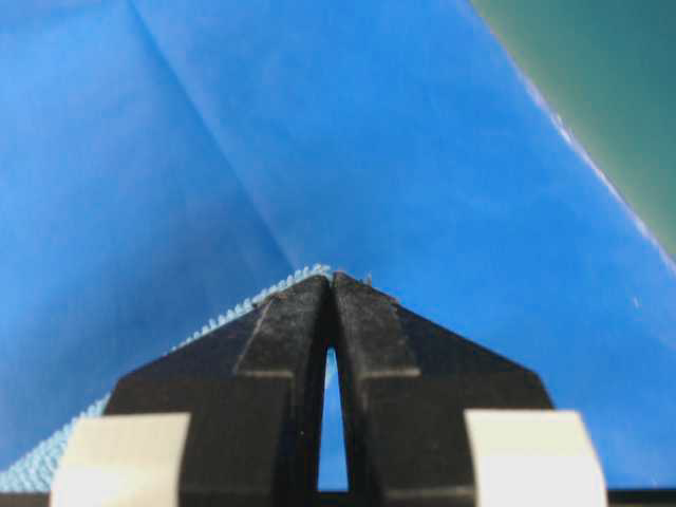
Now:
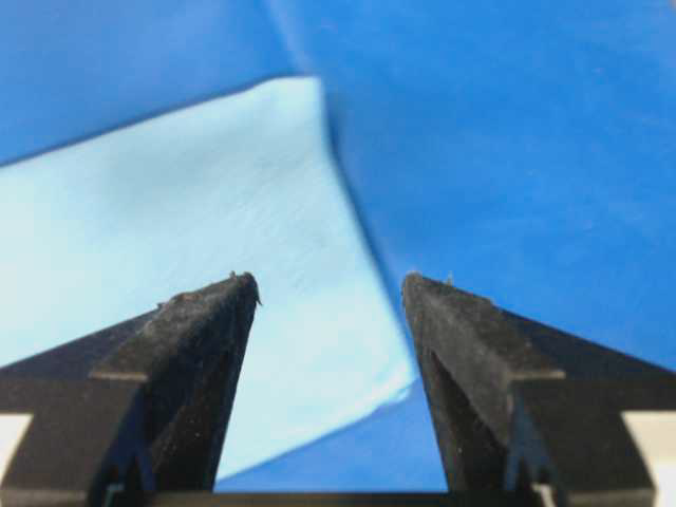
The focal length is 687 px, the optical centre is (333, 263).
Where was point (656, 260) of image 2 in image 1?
[469, 219]
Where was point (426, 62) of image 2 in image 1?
[263, 102]
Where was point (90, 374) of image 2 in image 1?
on the gripper
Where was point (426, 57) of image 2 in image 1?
[263, 98]
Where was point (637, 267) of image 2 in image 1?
[455, 227]
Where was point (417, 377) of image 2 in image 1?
hidden
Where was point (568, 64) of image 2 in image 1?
[377, 83]
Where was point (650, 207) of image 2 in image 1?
[458, 179]
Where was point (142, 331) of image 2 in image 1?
on the gripper
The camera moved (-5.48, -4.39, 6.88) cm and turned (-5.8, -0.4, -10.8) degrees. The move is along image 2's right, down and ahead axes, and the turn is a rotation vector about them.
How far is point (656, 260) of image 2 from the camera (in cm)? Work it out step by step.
Same point in image 1: (469, 219)
Lens distortion: small
With the camera's turn undone = (469, 219) rotated by (5.8, 0.4, 10.8) degrees = (488, 176)
Parallax in x = 488 - 656 = -168 px
Pixels from centre = 488 - 333 = 155 px
Depth = (focal length * move right - pixels from centre * move ahead) / parallax = (687 * (-5.48) - 155 * 6.88) / (-168) = (-3764.76 - 1066.4) / (-168) = -4831.16 / (-168) = 28.8 cm
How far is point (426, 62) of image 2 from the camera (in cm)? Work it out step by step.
Same point in image 1: (263, 102)
Lens distortion: small
With the camera's turn undone = (263, 102) rotated by (5.8, 0.4, 10.8) degrees = (305, 17)
Parallax in x = 305 - 426 = -121 px
Pixels from centre = 305 - 333 = -28 px
Depth = (focal length * move right - pixels from centre * move ahead) / parallax = (687 * (-5.48) - (-28) * 6.88) / (-121) = (-3764.76 - (-192.64)) / (-121) = -3572.12 / (-121) = 29.5 cm
